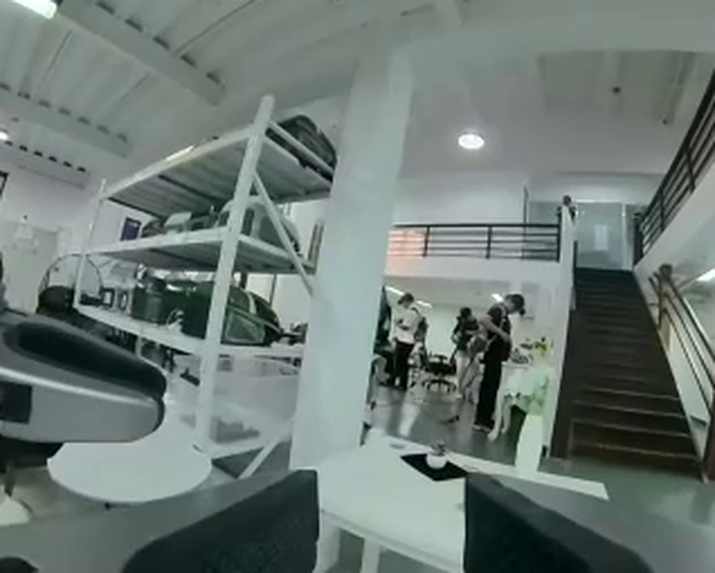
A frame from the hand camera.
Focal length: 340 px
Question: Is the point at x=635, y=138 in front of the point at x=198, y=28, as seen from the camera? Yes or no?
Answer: no

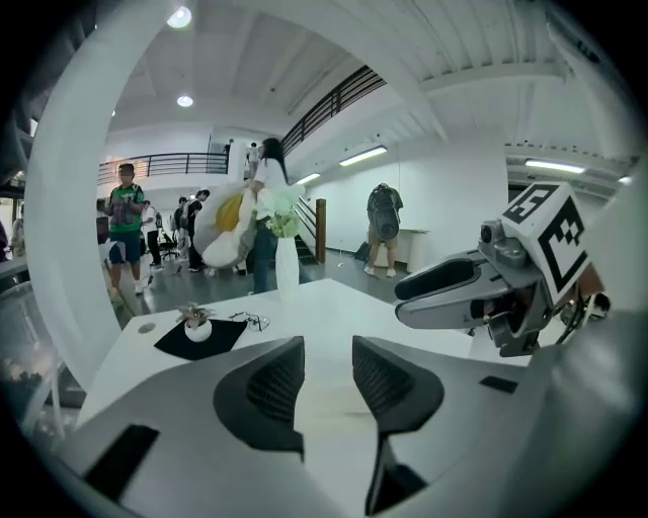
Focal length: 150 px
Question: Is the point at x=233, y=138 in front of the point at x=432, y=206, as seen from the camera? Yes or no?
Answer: no

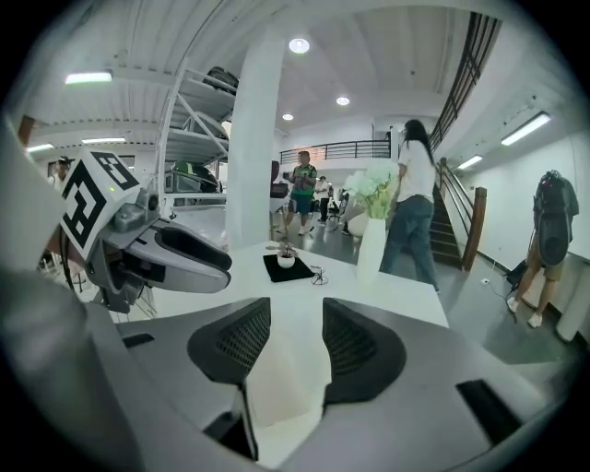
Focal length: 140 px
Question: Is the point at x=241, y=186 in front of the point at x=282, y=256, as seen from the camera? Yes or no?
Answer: no

